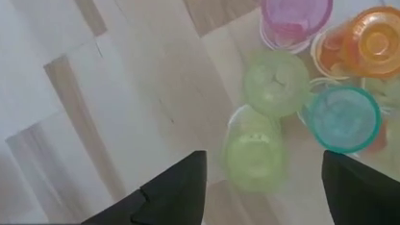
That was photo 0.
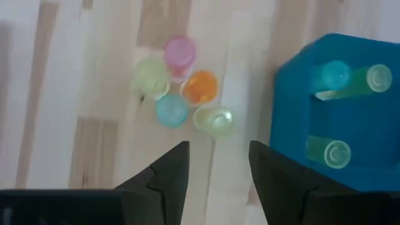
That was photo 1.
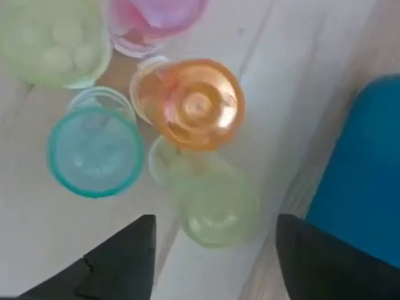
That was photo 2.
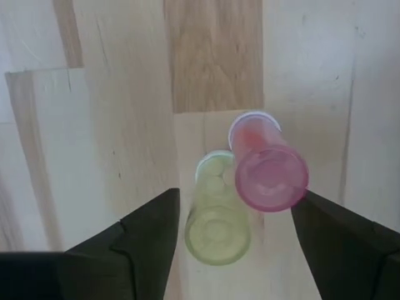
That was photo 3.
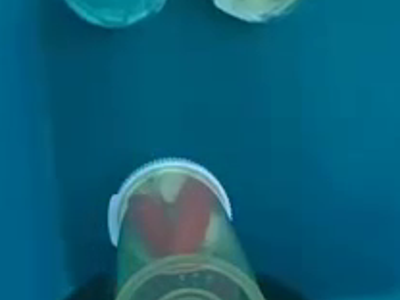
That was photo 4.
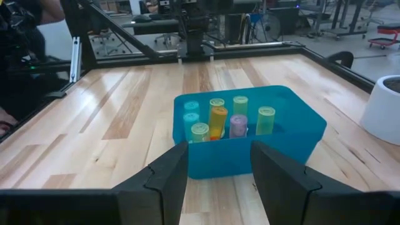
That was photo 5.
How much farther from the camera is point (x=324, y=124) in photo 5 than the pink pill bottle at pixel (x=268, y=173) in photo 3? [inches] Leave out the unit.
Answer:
6.2
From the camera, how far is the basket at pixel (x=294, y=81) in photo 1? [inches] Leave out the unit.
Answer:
6.7
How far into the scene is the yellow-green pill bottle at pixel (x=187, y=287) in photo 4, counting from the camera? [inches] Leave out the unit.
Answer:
3.6
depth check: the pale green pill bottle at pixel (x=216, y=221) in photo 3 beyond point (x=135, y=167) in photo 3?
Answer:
no
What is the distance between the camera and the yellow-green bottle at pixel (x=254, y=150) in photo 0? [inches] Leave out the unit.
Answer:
4.2
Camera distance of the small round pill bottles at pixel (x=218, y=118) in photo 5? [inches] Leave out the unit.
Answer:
11.3
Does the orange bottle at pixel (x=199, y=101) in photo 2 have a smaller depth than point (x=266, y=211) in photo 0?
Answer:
yes
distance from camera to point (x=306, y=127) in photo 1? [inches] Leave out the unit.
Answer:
6.0
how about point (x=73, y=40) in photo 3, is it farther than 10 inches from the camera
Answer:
no
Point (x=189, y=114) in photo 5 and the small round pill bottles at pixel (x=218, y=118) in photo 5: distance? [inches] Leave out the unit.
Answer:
1.6
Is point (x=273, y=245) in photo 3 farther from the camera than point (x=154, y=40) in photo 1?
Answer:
no
